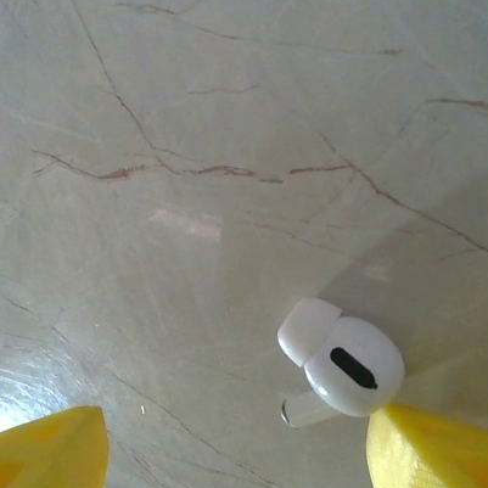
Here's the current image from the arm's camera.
how far should the hand go to the side and up or down to be in front of the white earbud 0.02 metres to the right / 0.02 metres up
The white earbud is how far from the camera? 0.08 metres
